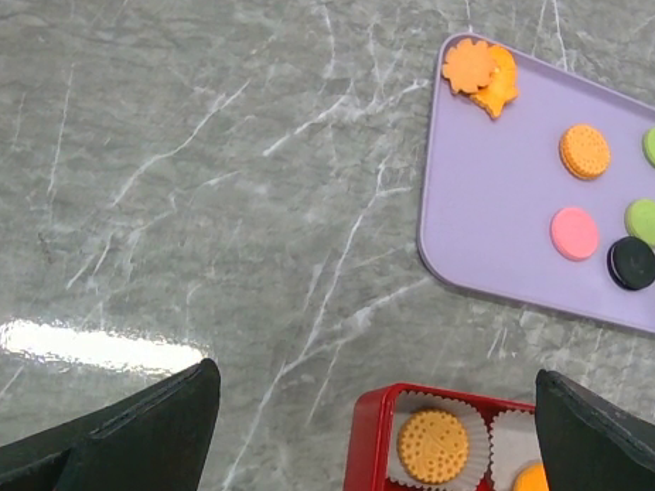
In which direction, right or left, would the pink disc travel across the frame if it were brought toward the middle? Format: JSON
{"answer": "left"}

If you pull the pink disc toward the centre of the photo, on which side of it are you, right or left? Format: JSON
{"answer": "left"}

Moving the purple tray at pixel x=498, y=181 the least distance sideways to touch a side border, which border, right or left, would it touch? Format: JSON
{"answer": "right"}

